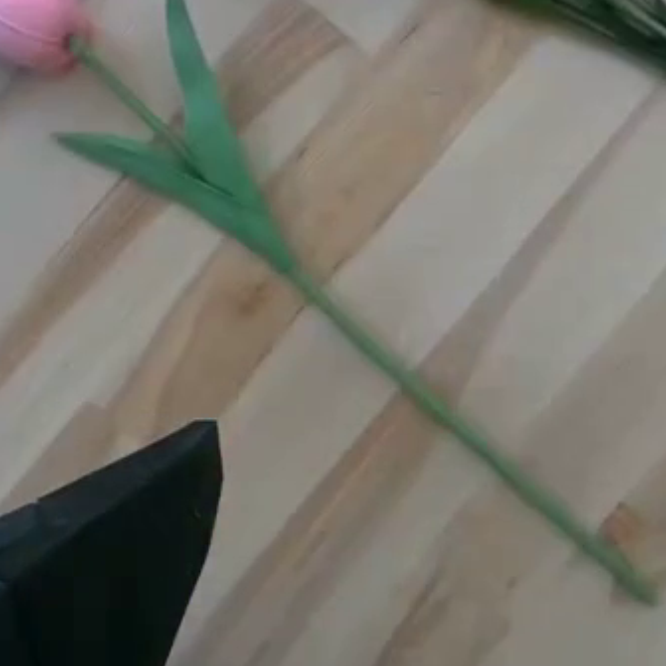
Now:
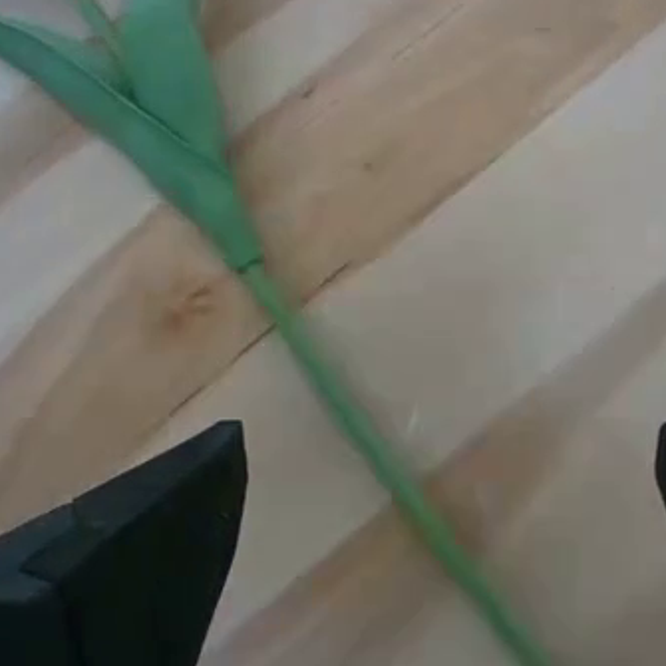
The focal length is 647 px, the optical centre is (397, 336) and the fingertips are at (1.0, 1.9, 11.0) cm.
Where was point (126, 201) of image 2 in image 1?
[201, 238]
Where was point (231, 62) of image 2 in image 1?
[250, 142]
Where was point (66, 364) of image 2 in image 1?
[184, 346]
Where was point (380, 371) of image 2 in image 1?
[378, 314]
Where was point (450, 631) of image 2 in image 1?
[443, 456]
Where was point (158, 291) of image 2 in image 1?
[233, 291]
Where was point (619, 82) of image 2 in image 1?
[486, 120]
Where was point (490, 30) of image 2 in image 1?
[404, 98]
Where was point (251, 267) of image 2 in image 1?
[290, 268]
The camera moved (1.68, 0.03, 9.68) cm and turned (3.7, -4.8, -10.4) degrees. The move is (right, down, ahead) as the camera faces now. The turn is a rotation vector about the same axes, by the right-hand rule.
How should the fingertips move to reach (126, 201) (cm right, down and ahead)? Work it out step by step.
Same point in image 1: (201, 238)
Lens distortion: small
Corrected for the turn = (201, 238) rotated by (-3.7, 4.8, 10.4) degrees = (276, 254)
Parallax in x = 276 - 126 = 150 px
Pixels from centre = 276 - 397 = -121 px
Depth = (focal length * move right - pixels from centre * move ahead) / parallax = (647 * 1.68 - (-121) * 9.68) / 150 = (1086.96 - (-1171.28)) / 150 = 2258.24 / 150 = 15.1 cm
Right of the camera = (x - centre x) * depth / focal length = (126 - 397) * 15.1 / 647 = -6.3 cm
Down from the camera = (y - centre y) * depth / focal length = (201 - 336) * 15.1 / 647 = -3.2 cm
Offset = (right, down, depth) - fingertips = (-6.3, -3.2, 15.1) - (1.0, 1.9, 11.0) = (-7.3, -5.1, 4.1) cm
If I closed now, would that point be between the fingertips? no
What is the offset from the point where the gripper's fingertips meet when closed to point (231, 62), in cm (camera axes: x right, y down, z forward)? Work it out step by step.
Same point in image 1: (250, 142)
Lens distortion: small
Corrected for the turn = (250, 142) rotated by (-3.7, 4.8, 10.4) degrees = (340, 171)
Parallax in x = 340 - 231 = 109 px
Pixels from centre = 340 - 397 = -57 px
Depth = (focal length * move right - pixels from centre * move ahead) / parallax = (647 * 1.68 - (-57) * 9.68) / 109 = (1086.96 - (-551.76)) / 109 = 1638.72 / 109 = 15.0 cm
Right of the camera = (x - centre x) * depth / focal length = (231 - 397) * 15.0 / 647 = -3.8 cm
Down from the camera = (y - centre y) * depth / focal length = (62 - 336) * 15.0 / 647 = -6.4 cm
Offset = (right, down, depth) - fingertips = (-3.8, -6.4, 15.0) - (1.0, 1.9, 11.0) = (-4.8, -8.3, 4.0) cm
If I closed now, would that point be between the fingertips? no
